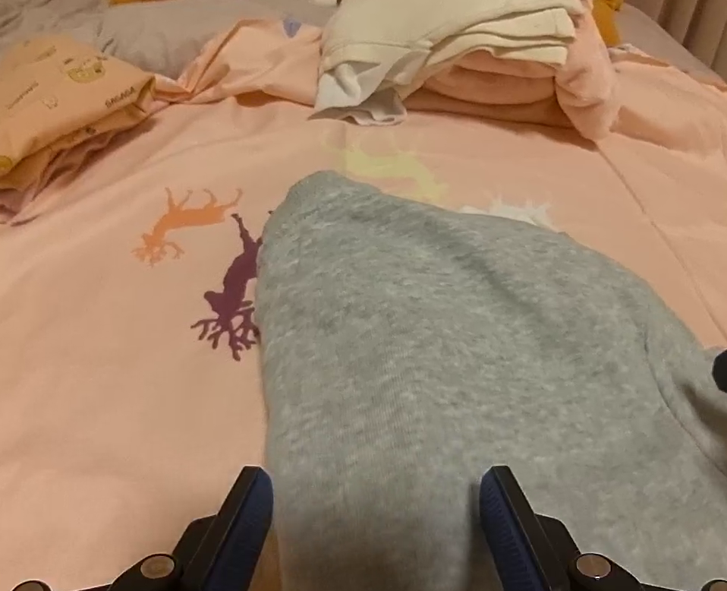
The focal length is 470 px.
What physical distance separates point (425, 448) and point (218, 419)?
3.88 inches

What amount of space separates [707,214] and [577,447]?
1.141 feet

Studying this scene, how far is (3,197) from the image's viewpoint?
26.7 centimetres

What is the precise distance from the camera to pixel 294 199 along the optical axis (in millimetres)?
210

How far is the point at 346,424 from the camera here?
0.136 m

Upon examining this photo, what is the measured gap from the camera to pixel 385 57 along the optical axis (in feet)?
1.195

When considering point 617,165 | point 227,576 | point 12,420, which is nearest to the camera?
point 227,576

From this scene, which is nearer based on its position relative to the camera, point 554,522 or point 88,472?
point 554,522

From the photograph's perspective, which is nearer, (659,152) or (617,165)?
(617,165)

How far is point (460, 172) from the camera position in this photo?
1.128ft

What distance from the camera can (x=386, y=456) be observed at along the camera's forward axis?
0.125 meters

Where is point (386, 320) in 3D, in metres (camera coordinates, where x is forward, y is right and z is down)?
(0.161, 0.008, 0.009)

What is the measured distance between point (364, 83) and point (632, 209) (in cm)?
24.9

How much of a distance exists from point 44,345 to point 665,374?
0.298m

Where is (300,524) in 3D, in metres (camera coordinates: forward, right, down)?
(0.118, -0.018, 0.063)

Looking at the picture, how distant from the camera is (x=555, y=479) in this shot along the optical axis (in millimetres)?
139

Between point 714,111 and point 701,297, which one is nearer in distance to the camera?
point 701,297

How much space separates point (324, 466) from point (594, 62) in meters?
0.401

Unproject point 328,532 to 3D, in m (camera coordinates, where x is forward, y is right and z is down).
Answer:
(0.115, -0.010, 0.063)

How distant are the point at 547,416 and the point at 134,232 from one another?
253 mm

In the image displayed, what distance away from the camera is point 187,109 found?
40.3cm

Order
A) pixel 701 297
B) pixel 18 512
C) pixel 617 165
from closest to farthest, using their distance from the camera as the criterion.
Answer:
pixel 18 512, pixel 701 297, pixel 617 165

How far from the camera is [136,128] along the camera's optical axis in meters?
0.378
